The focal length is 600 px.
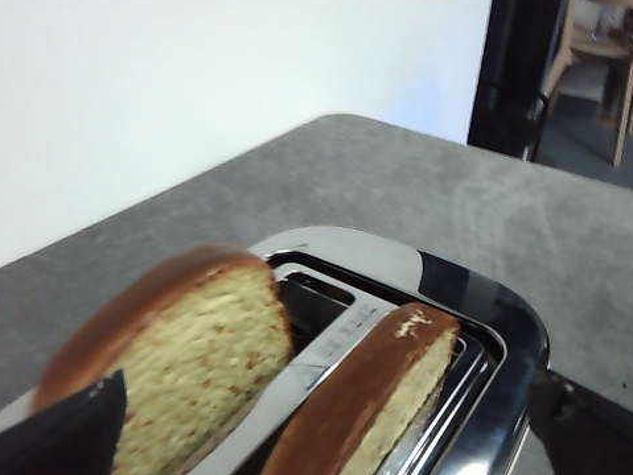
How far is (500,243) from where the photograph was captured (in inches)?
25.81

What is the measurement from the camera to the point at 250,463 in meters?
0.200

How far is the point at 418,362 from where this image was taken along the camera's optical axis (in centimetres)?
18.9

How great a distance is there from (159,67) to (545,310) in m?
0.481

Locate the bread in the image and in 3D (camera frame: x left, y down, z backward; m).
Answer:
[196,374], at (0.044, 0.051, -0.221)

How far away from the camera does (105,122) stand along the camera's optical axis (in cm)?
64.5

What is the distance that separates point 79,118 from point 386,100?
0.675m

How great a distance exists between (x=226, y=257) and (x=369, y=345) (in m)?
0.074

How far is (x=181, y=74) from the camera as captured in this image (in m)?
0.712

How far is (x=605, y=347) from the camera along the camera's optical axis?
1.677ft

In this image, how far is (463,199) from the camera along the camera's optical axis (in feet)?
2.430

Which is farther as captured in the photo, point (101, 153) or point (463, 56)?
point (463, 56)

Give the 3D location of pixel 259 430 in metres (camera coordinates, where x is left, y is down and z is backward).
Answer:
(0.020, 0.070, -0.213)

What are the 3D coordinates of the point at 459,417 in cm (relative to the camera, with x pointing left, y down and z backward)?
(-5.2, 6.6, -21.5)

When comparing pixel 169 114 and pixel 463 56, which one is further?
pixel 463 56

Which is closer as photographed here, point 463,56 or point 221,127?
point 221,127

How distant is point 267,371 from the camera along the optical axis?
0.253 metres

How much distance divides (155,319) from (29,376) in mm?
333
